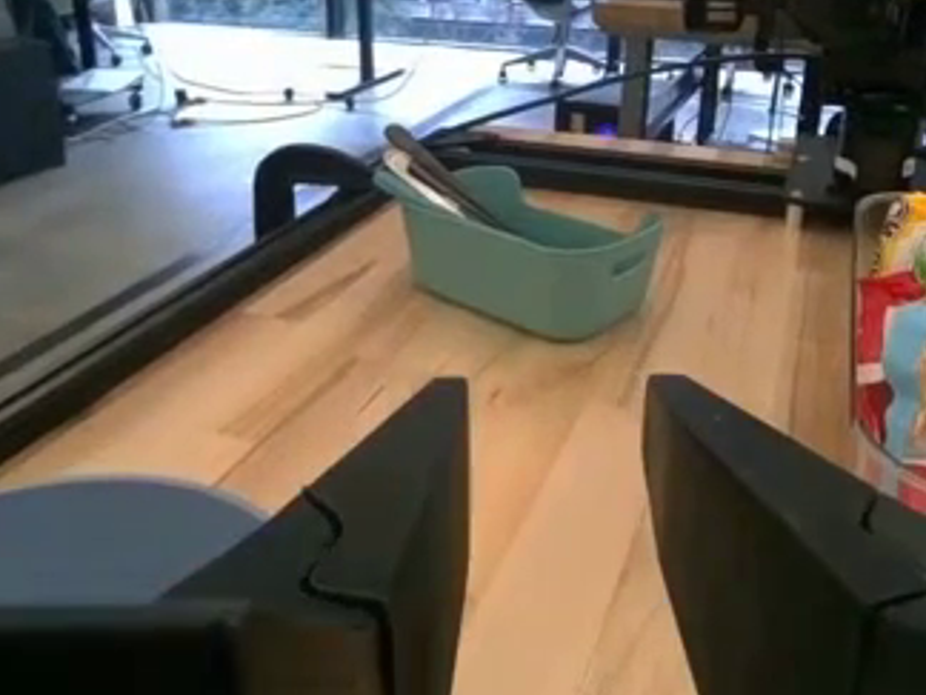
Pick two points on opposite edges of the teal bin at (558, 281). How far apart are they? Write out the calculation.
Actual span ≈ 15.1 cm
Edge pixels: (404, 215), (647, 291)
Apparent span = √((647 - 404)² + (291 - 215)²) = 255 px
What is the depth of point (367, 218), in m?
0.703
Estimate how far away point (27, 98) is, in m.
3.514
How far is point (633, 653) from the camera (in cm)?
31.0
